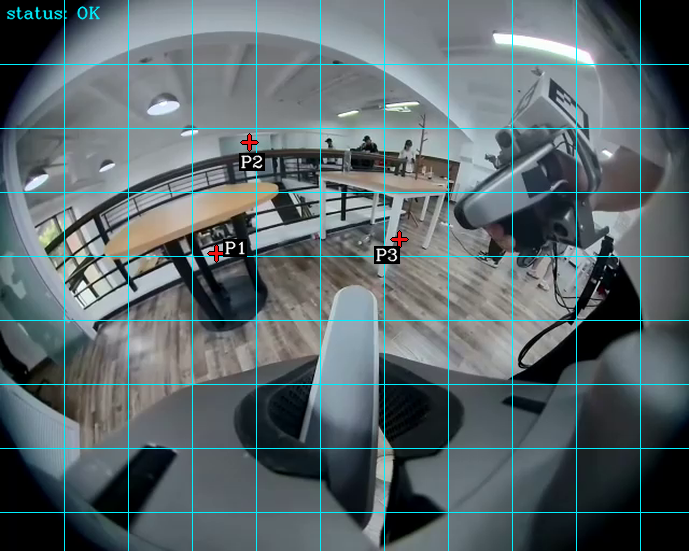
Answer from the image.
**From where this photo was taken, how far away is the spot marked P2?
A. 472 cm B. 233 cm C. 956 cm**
A.

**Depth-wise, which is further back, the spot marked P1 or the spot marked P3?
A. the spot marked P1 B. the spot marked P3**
B.

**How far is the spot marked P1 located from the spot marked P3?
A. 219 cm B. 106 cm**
A.

